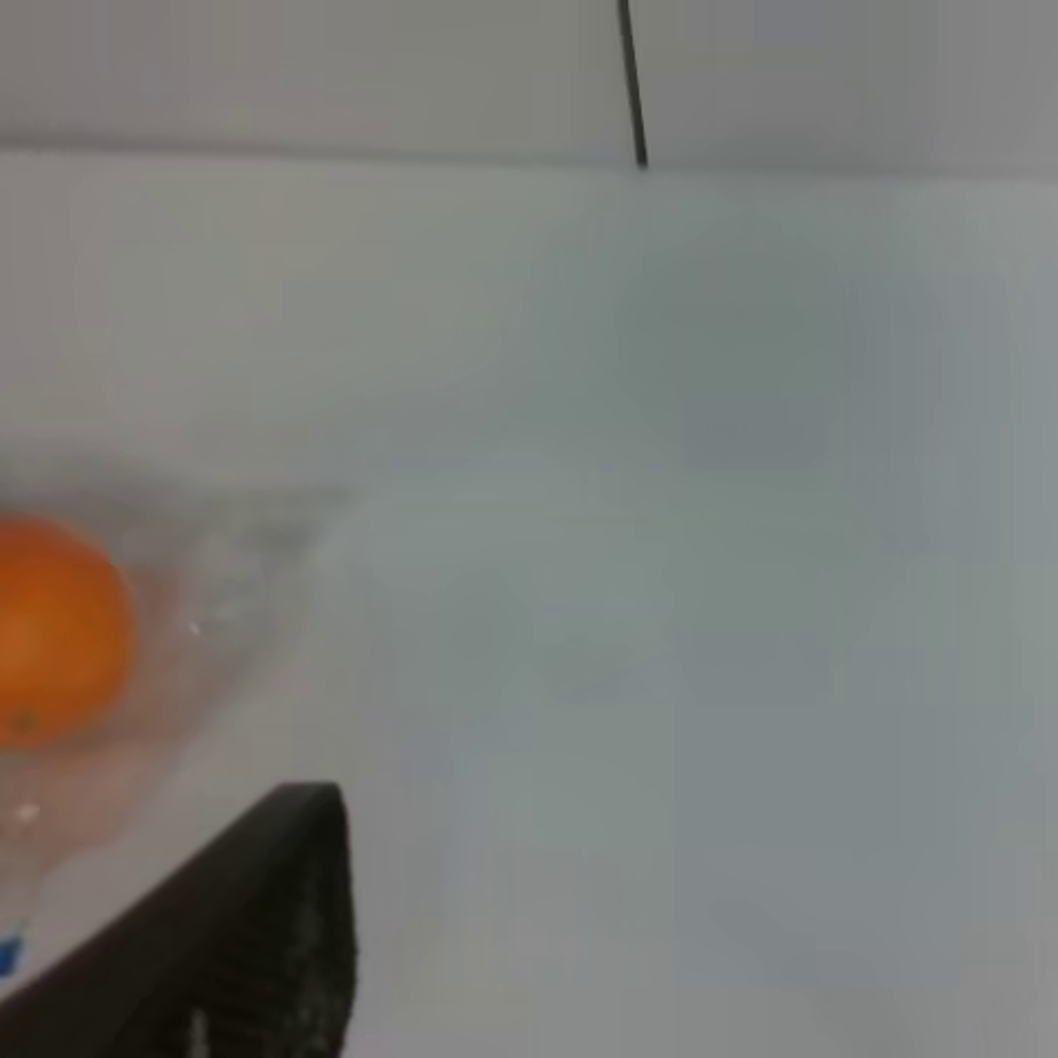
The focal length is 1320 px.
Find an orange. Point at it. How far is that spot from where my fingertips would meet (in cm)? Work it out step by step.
Where the fingertips would meet: at (721, 878), depth ≈ 12.0 cm
Orange: at (49, 600), depth ≈ 43.2 cm
Ahead = object depth - fingertip depth = 43.2 - 12.0 = 31.2 cm
Right of the fingertips ≈ -20.5 cm
Down from the fingertips ≈ -1.0 cm
Distance = √(ahead² + right² + down²) = √(31.2² + (-20.5)² + (-1.0)²) = 37.3 cm
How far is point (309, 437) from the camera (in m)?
0.541
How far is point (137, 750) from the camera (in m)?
0.477
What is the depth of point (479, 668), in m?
0.486
